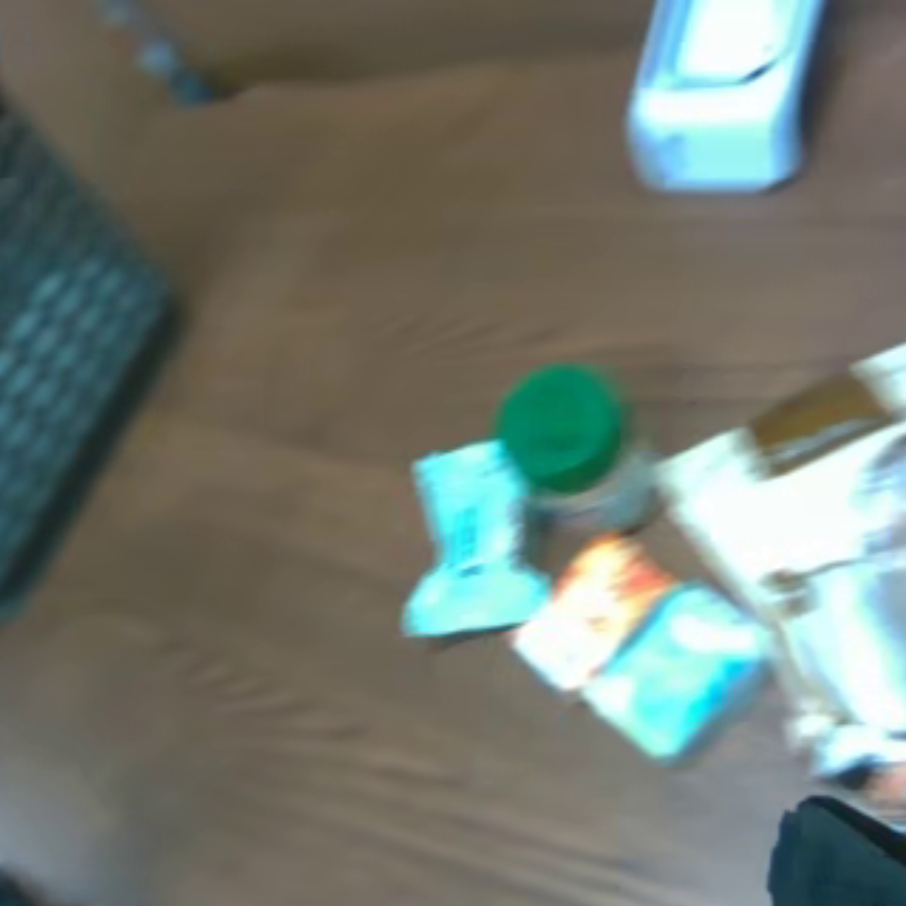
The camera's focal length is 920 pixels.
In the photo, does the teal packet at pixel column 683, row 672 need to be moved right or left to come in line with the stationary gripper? left
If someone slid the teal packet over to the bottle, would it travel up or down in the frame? up
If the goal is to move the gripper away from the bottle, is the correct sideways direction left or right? left
